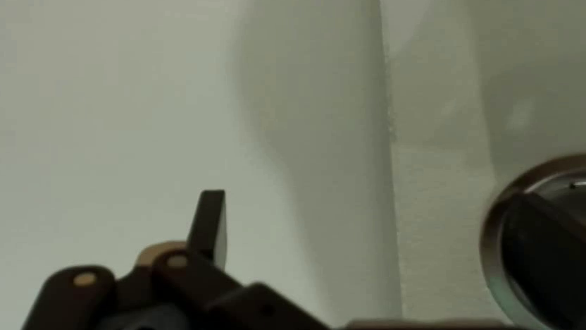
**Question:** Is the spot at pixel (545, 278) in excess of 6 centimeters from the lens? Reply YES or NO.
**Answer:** YES.

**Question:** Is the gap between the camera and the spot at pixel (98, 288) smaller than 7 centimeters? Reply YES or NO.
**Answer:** NO.

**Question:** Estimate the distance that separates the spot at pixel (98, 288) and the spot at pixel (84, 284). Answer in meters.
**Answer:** 0.003 meters.

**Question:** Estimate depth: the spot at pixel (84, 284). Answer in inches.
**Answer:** 4.1 inches.

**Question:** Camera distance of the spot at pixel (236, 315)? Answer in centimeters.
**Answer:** 9.0 centimeters.

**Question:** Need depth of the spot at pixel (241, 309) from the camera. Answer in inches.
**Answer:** 3.6 inches.

